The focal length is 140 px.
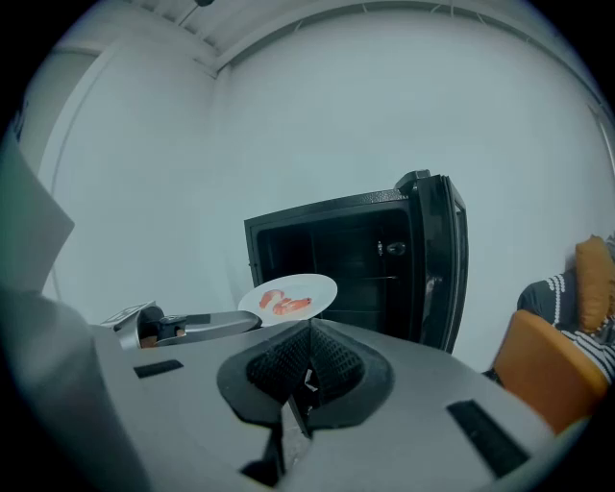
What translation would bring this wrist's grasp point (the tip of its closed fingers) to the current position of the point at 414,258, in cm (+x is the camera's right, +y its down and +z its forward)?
(18.1, -3.2, 10.3)

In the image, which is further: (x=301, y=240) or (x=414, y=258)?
(x=301, y=240)

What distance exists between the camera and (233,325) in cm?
13.2

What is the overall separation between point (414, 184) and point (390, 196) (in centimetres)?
4.9

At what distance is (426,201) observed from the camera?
16.6 centimetres

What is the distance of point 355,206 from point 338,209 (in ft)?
0.099

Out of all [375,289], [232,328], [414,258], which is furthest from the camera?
[375,289]

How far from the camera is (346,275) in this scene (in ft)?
1.887

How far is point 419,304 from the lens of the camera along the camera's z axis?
0.657 ft

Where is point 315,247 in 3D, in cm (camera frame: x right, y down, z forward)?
(2.6, 0.8, 60.9)

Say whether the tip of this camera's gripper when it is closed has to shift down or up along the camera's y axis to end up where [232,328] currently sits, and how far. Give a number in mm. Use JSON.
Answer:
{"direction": "down", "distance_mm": 34}

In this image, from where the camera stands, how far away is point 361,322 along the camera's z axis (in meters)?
0.574

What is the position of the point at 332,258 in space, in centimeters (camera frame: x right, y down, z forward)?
(9.6, 5.5, 58.8)

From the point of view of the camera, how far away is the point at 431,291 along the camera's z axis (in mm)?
176

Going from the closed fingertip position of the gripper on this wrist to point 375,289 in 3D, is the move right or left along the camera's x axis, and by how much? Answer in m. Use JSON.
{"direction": "right", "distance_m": 0.269}

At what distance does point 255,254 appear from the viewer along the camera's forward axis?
0.347 m

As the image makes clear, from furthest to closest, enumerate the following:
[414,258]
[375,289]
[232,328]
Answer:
[375,289], [414,258], [232,328]

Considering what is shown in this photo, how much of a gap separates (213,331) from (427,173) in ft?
1.094

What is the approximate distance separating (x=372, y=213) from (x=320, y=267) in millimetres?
402

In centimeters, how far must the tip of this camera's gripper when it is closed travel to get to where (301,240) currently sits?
44.4

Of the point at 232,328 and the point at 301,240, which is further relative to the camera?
the point at 301,240

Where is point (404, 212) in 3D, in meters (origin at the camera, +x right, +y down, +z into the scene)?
(0.163, -0.057, 0.222)

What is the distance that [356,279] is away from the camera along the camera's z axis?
0.562 m

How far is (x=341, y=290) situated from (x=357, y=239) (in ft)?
0.738

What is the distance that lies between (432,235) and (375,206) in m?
0.106

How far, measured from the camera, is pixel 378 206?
0.235m
